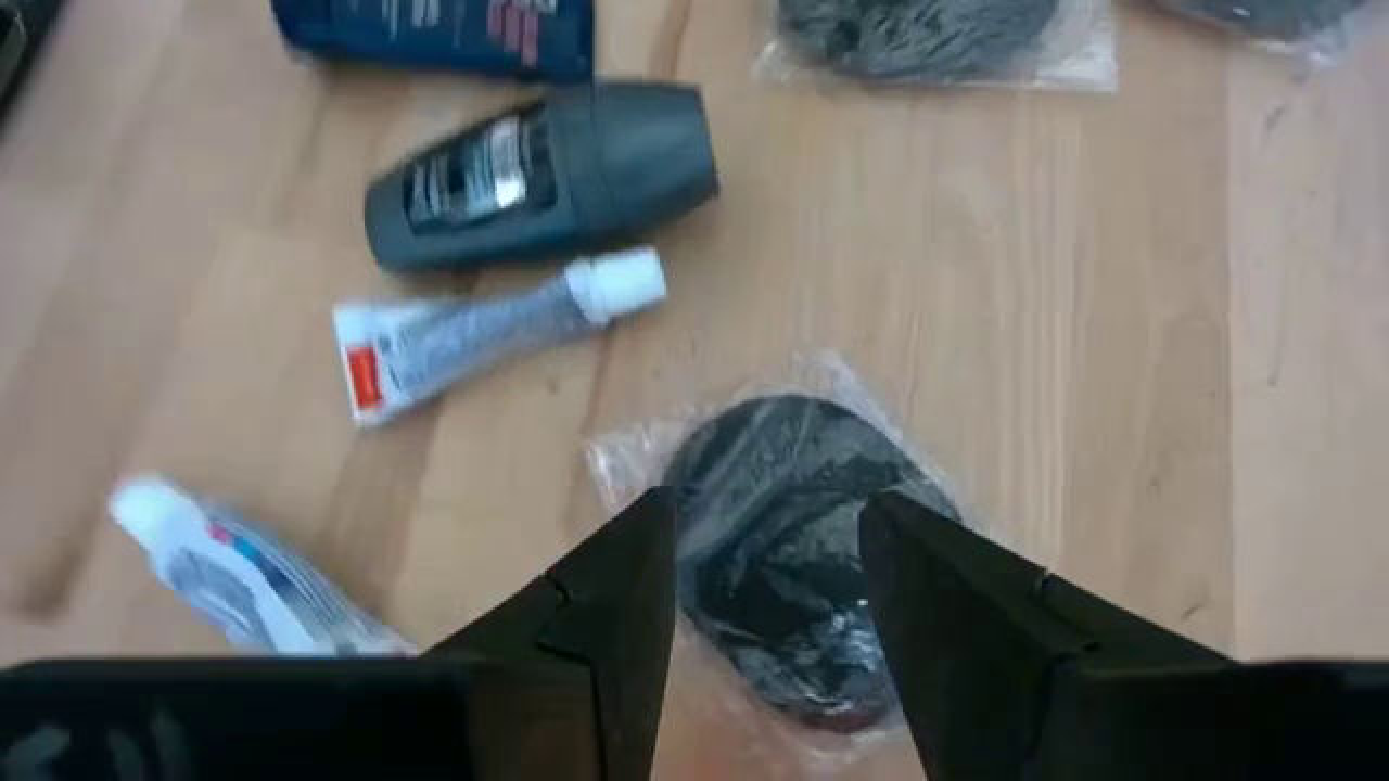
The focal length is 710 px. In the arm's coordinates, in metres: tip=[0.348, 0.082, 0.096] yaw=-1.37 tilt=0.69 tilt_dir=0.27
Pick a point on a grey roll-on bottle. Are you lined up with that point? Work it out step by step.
Grey roll-on bottle: at (545, 170)
Going straight down, the gripper lands at: (756, 566)
Offset right in the picture ≈ -0.055 m
Offset up in the picture ≈ 0.102 m
Picture right, in the arm's axes = (cos(yaw), sin(yaw)) = (cos(-1.37), sin(-1.37)) = (0.199, -0.980)
Picture up, in the arm's axes = (-sin(yaw), cos(yaw)) = (0.980, 0.199)
Move = offset right × picture right + offset up × picture up = -0.055 × (0.199, -0.980) + 0.102 × (0.980, 0.199) = (0.089, 0.074) m
New position = tip + move = (0.348, 0.082) + (0.089, 0.074) = (0.437, 0.156) m
Length of the move = √(0.089² + 0.074²) = 0.116 m
Lined up (within 0.02 m)? 0.116 ≥ 0.02, so no
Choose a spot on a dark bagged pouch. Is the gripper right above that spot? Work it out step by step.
Dark bagged pouch: at (786, 552)
Going straight down, the gripper lands at: (756, 566)
Offset right in the picture ≈ 0.009 m
Offset up in the picture ≈ 0.003 m
Picture right, in the arm's axes = (cos(yaw), sin(yaw)) = (cos(-1.37), sin(-1.37)) = (0.199, -0.980)
Picture up, in the arm's axes = (-sin(yaw), cos(yaw)) = (0.980, 0.199)
Move = offset right × picture right + offset up × picture up = 0.009 × (0.199, -0.980) + 0.003 × (0.980, 0.199) = (0.005, -0.008) m
New position = tip + move = (0.348, 0.082) + (0.005, -0.008) = (0.353, 0.074) m
Length of the move = √(0.005² + (-0.008)²) = 0.009 m
Lined up (within 0.02 m)? 0.009 < 0.02, so yes
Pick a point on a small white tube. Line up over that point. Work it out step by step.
Small white tube: at (489, 333)
Going straight down, the gripper lands at: (756, 566)
Offset right in the picture ≈ -0.072 m
Offset up in the picture ≈ 0.062 m
Picture right, in the arm's axes = (cos(yaw), sin(yaw)) = (cos(-1.37), sin(-1.37)) = (0.199, -0.980)
Picture up, in the arm's axes = (-sin(yaw), cos(yaw)) = (0.980, 0.199)
Move = offset right × picture right + offset up × picture up = -0.072 × (0.199, -0.980) + 0.062 × (0.980, 0.199) = (0.046, 0.083) m
New position = tip + move = (0.348, 0.082) + (0.046, 0.083) = (0.394, 0.165) m
Length of the move = √(0.046² + 0.083²) = 0.095 m
Lined up to begin with (within 0.02 m)? 0.095 ≥ 0.02, so no
